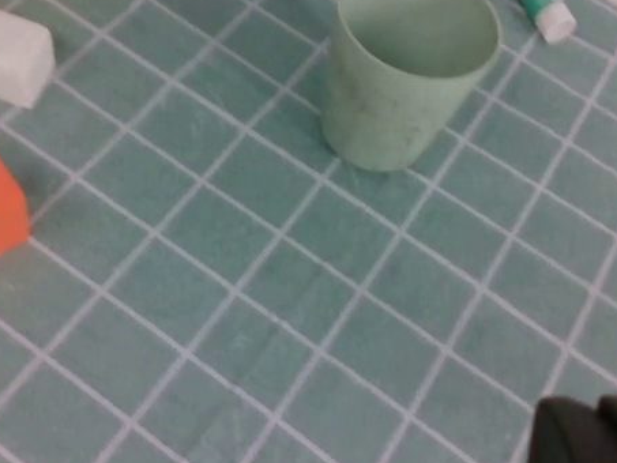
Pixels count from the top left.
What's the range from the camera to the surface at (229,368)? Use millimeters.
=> Around 375 mm.
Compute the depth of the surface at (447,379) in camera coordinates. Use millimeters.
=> Around 400 mm.
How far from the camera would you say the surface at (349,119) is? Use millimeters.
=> Around 417 mm.
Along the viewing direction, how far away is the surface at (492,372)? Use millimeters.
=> Around 408 mm.
